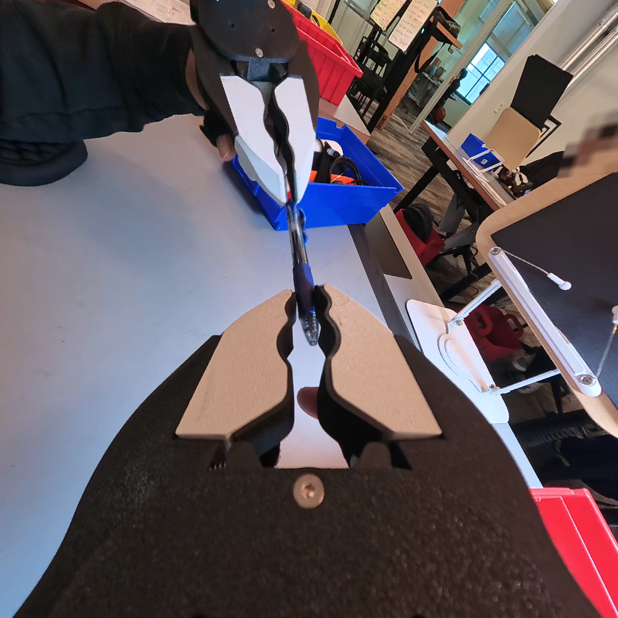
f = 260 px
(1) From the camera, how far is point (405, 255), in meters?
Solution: 0.602 meters.
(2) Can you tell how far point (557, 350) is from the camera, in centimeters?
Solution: 30.1 centimeters.
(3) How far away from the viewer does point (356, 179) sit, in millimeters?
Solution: 549 millimeters.
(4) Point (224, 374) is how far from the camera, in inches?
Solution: 3.1 inches.
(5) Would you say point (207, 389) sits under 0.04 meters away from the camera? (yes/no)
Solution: No.
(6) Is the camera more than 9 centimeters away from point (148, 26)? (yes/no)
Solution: Yes.
